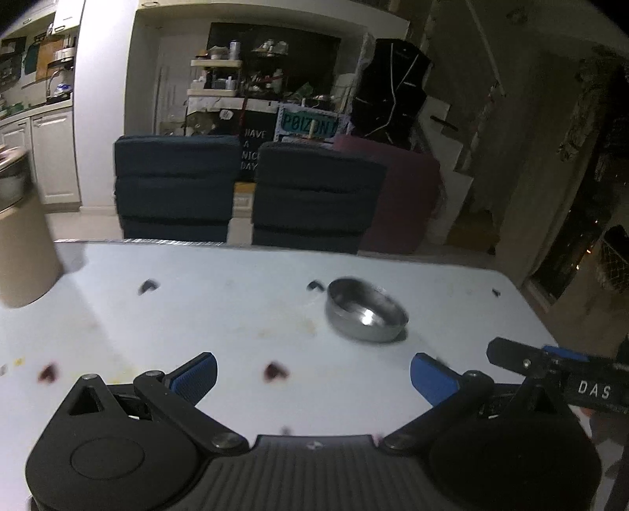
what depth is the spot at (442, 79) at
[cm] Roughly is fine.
Maybe 145 centimetres.
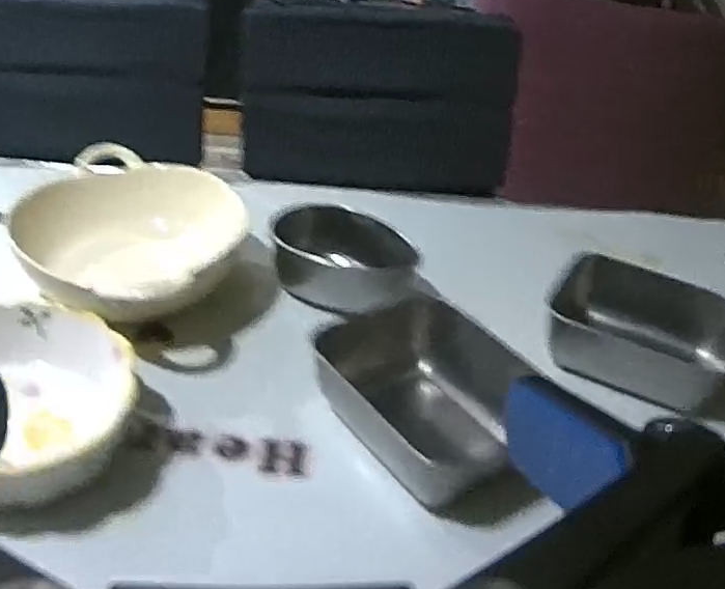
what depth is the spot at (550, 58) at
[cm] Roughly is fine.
Maybe 183 centimetres.
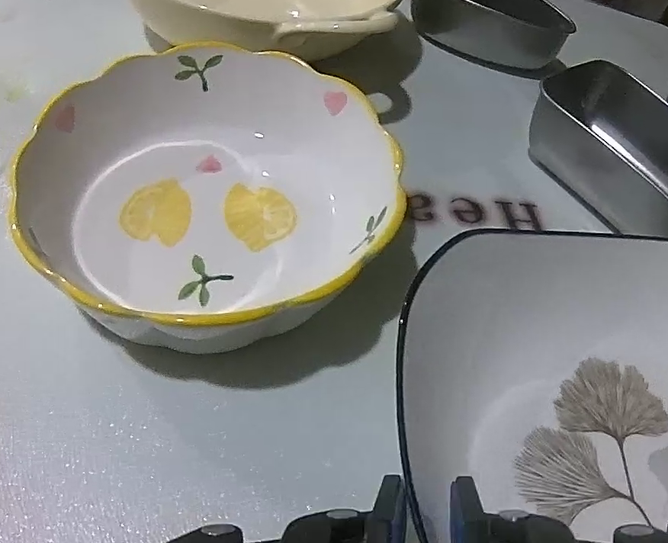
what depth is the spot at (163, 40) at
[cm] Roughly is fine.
Maybe 29 centimetres.
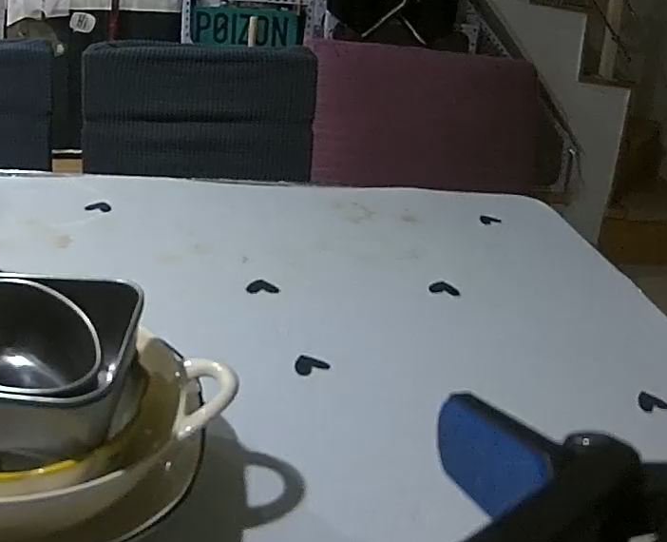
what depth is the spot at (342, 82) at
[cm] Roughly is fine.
Maybe 194 centimetres.
